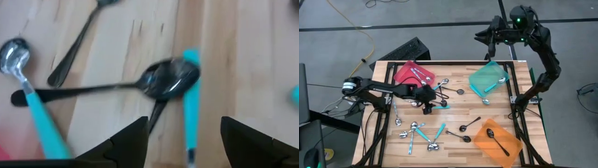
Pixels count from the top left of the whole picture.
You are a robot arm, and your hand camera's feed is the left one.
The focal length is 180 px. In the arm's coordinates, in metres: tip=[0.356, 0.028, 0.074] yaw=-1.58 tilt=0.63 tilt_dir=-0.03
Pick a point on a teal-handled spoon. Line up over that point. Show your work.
Teal-handled spoon: pixel (190, 111)
Going straight down, the gripper lands at: (177, 133)
Offset right in the picture ≈ 0.013 m
Offset up in the picture ≈ 0.022 m
Picture right, in the arm's axes = (cos(yaw), sin(yaw)) = (cos(-1.58), sin(-1.58)) = (-0.009, -1.000)
Picture up, in the arm's axes = (-sin(yaw), cos(yaw)) = (1.000, -0.009)
Move = offset right * picture right + offset up * picture up = 0.013 * (-0.009, -1.000) + 0.022 * (1.000, -0.009) = (0.022, -0.013) m
Target = tip + move = (0.356, 0.028) + (0.022, -0.013) = (0.378, 0.015) m
Distance to move = sqrt(0.022^2 + (-0.013)^2) = 0.026 m
Already lined up (within 0.02 m)? 0.026 >= 0.02, so no
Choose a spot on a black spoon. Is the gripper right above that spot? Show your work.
Black spoon: pixel (162, 80)
Going straight down, the gripper lands at: (177, 133)
Offset right in the picture ≈ -0.015 m
Offset up in the picture ≈ 0.052 m
Picture right, in the arm's axes = (cos(yaw), sin(yaw)) = (cos(-1.58), sin(-1.58)) = (-0.009, -1.000)
Picture up, in the arm's axes = (-sin(yaw), cos(yaw)) = (1.000, -0.009)
Move = offset right * picture right + offset up * picture up = -0.015 * (-0.009, -1.000) + 0.052 * (1.000, -0.009) = (0.052, 0.015) m
Target = tip + move = (0.356, 0.028) + (0.052, 0.015) = (0.408, 0.043) m
Distance to move = sqrt(0.052^2 + 0.015^2) = 0.054 m
Lined up (within 0.02 m)? 0.054 >= 0.02, so no
